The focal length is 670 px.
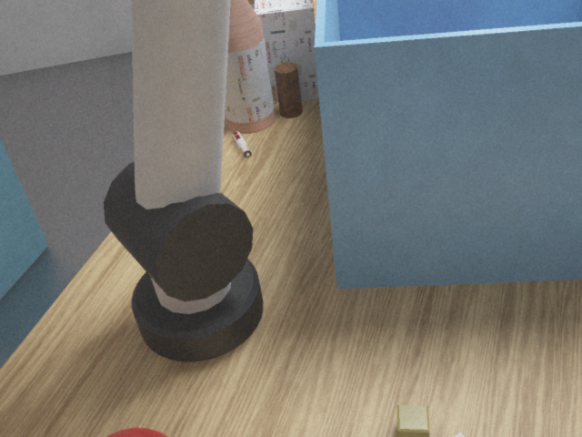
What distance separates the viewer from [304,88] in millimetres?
813

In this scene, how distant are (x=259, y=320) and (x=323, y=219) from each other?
0.140 meters

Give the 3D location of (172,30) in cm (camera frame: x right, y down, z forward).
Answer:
(-7.1, -11.2, 39.8)

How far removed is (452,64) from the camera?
0.433 metres

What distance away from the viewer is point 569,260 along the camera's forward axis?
0.534 m

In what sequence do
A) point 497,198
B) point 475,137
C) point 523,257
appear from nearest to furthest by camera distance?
point 475,137
point 497,198
point 523,257

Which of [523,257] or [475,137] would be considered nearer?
[475,137]

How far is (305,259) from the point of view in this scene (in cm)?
60.2

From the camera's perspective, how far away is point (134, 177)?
489mm

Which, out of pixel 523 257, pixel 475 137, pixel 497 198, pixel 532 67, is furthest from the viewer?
pixel 523 257

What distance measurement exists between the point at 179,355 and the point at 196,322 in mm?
31

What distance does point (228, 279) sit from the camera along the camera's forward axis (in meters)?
0.498

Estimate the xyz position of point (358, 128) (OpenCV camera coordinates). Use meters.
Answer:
(0.047, -0.063, 0.467)

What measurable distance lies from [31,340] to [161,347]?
125 millimetres

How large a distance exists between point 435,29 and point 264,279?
1.394 ft

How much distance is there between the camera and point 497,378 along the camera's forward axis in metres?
0.481

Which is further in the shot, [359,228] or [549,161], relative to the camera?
[359,228]

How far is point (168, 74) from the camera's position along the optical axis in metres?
0.411

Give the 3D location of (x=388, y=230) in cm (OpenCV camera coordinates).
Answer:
(7.7, 1.0, 52.5)

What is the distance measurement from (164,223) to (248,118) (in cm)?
34.0

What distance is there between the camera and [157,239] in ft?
1.469

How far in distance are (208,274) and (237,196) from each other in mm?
214
